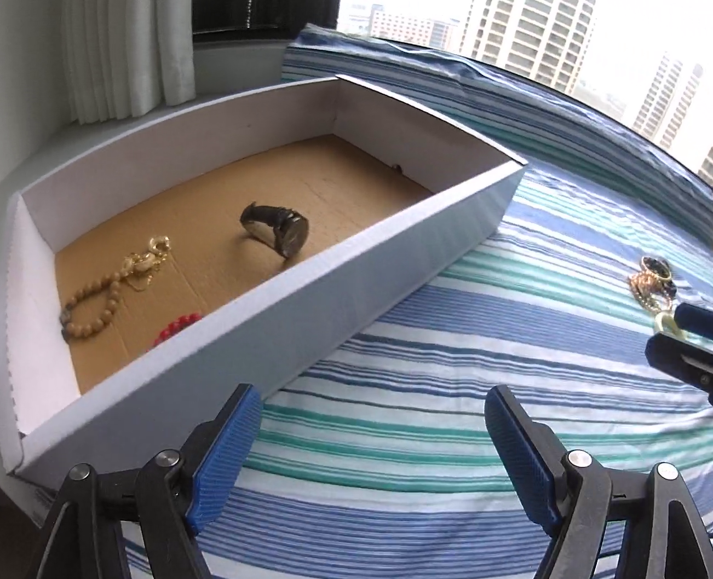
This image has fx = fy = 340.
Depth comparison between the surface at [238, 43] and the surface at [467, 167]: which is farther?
the surface at [238, 43]

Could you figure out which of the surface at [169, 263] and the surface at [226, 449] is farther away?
the surface at [169, 263]

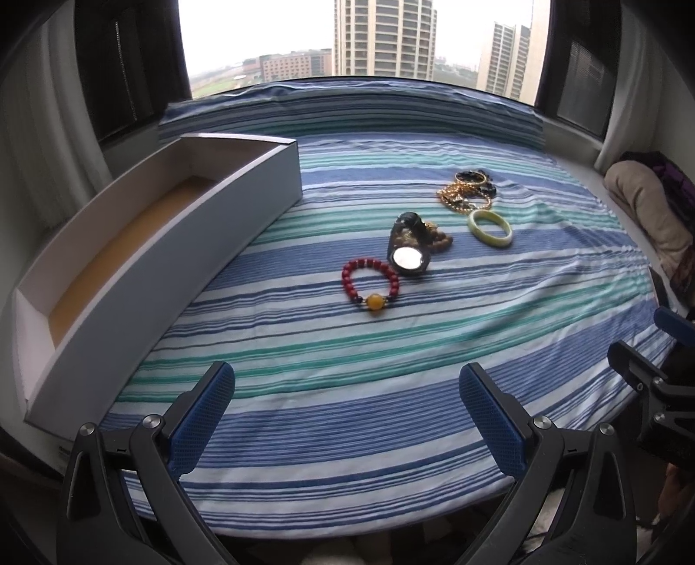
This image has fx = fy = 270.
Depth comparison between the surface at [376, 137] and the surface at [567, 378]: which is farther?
the surface at [376, 137]

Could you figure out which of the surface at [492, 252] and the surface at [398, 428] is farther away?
the surface at [492, 252]

